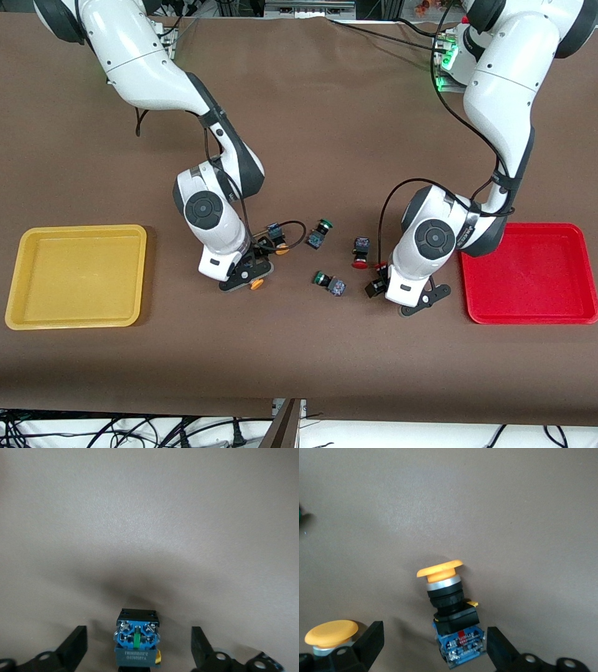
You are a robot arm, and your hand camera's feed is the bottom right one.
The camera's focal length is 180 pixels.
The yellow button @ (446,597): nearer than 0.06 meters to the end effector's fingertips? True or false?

true

